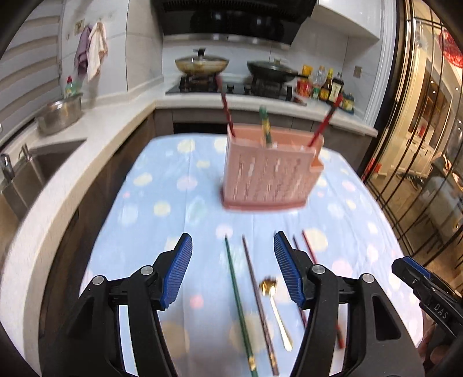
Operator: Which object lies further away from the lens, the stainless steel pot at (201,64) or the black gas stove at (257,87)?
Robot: The black gas stove.
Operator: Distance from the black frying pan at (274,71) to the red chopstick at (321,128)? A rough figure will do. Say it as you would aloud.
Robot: Seventy-nine centimetres.
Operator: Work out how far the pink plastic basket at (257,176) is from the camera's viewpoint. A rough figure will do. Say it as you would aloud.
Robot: Twenty-nine centimetres.
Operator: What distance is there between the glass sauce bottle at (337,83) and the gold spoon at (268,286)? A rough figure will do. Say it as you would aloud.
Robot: One hundred twenty-nine centimetres.
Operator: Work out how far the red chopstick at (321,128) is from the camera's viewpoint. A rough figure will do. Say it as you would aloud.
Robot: Twenty-four centimetres.
